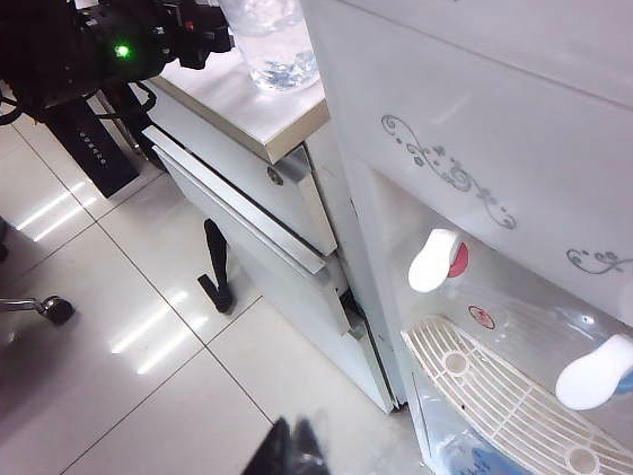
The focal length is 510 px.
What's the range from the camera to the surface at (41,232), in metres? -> 1.762 m.
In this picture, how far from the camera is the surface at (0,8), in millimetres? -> 311 mm.
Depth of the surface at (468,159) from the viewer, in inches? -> 8.9 in.
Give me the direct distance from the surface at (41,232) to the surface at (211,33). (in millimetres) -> 1606 mm.
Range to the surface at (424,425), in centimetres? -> 67.3 cm.
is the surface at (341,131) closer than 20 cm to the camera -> No.
